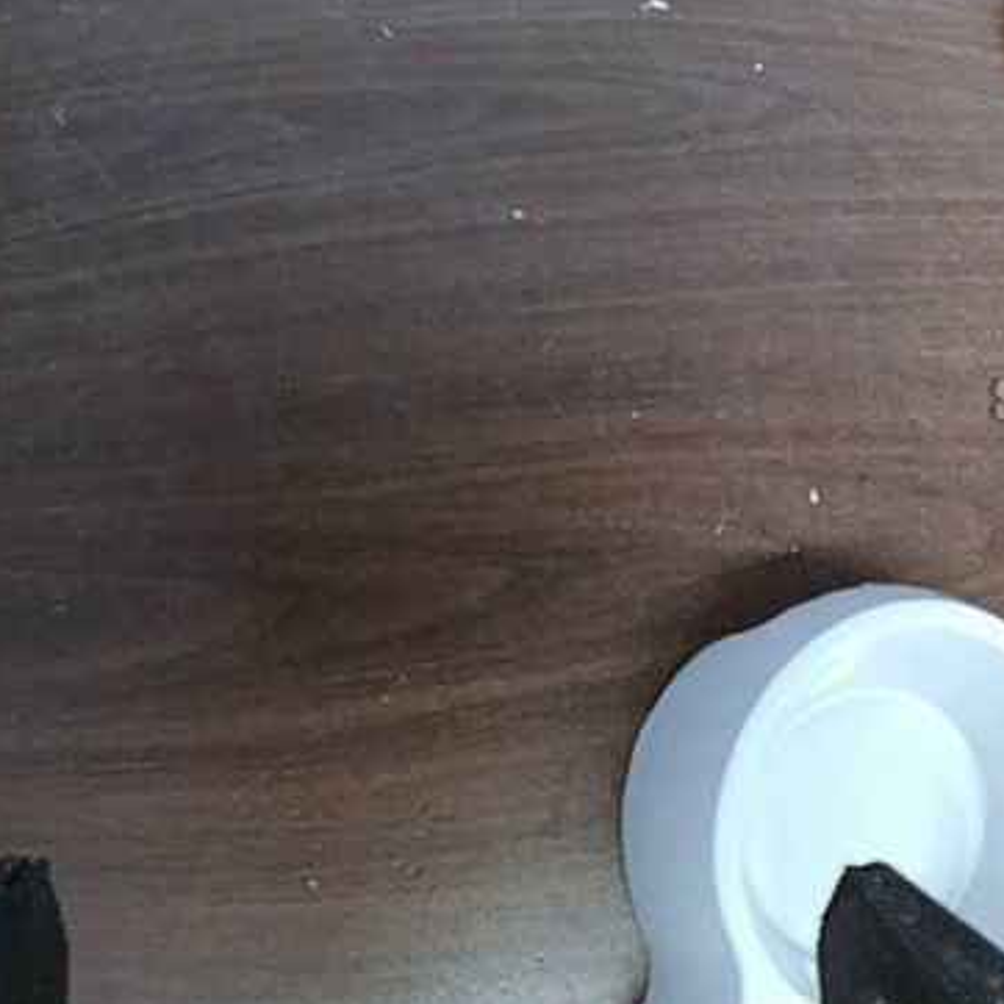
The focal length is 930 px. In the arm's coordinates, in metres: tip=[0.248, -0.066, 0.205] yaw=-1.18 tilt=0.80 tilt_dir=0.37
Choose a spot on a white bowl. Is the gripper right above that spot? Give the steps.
White bowl: pixel (883, 725)
Where the gripper would land: (424, 840)
Error right in the image: about 0.152 m
Error up in the image: about 0.031 m
Image right, in the arm's axes = (cos(yaw), sin(yaw)) = (cos(-1.18), sin(-1.18)) = (0.381, -0.925)
Image up, in the arm's axes = (-sin(yaw), cos(yaw)) = (0.925, 0.381)
Move = error right * image right + error up * image up = 0.152 * (0.381, -0.925) + 0.031 * (0.925, 0.381) = (0.087, -0.129) m
Goal = tip + move = (0.248, -0.066) + (0.087, -0.129) = (0.335, -0.195) m
Length of the move = sqrt(0.087^2 + (-0.129)^2) = 0.156 m
Lined up (within 0.02 m)? 0.156 >= 0.02, so no
